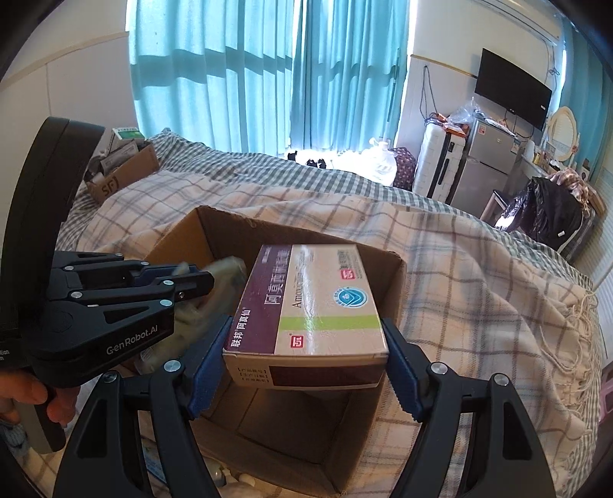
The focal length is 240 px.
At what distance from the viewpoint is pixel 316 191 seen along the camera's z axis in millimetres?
431

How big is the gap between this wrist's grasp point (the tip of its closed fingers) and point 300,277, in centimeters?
2.8

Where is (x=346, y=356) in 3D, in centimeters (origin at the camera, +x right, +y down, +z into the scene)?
(1.7, 4.2, 9.2)

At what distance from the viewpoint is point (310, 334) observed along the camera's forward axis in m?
0.103

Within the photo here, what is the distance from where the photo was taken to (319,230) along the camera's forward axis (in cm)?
36.1

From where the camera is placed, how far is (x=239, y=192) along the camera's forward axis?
421 millimetres

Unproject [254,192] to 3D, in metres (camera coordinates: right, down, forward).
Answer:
(-0.096, -0.120, 0.424)

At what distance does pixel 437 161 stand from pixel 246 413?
1.755m

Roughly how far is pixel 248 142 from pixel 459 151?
1464 millimetres

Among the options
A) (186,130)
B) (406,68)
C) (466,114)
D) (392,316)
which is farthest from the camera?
(406,68)

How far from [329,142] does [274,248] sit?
221.3 centimetres

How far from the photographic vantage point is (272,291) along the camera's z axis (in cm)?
13.1

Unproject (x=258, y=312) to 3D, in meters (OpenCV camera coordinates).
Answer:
(-0.024, 0.028, 0.116)

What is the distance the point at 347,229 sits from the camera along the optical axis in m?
0.355

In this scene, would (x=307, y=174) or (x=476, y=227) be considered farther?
(x=307, y=174)

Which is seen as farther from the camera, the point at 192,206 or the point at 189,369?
the point at 192,206

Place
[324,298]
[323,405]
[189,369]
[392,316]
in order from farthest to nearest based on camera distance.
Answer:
[323,405] → [392,316] → [324,298] → [189,369]

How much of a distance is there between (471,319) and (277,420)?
248 mm

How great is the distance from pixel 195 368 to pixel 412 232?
350 mm

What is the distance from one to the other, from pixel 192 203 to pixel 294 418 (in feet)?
1.246

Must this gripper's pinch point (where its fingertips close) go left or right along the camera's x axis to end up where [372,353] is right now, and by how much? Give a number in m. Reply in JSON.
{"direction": "right", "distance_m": 0.027}

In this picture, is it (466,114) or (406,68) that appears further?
(406,68)

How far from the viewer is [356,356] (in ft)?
0.303

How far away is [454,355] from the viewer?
0.210 meters

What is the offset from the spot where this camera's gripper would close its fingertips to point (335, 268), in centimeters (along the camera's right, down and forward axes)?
(1.7, -2.9, 2.0)

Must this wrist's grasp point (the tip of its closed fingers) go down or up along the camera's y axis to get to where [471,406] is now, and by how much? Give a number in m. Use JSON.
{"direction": "down", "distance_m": 0.017}

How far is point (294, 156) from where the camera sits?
190.1 centimetres
